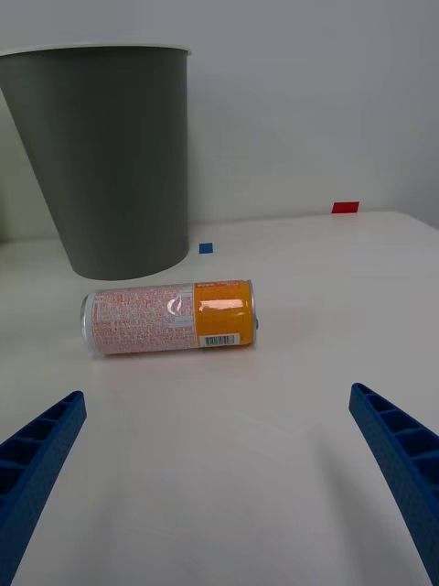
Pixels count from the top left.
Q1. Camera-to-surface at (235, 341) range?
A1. 28.0 cm

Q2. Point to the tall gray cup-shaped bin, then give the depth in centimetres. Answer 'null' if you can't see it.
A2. (110, 156), 34.8 cm

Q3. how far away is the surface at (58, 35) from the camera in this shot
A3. 45.1 cm

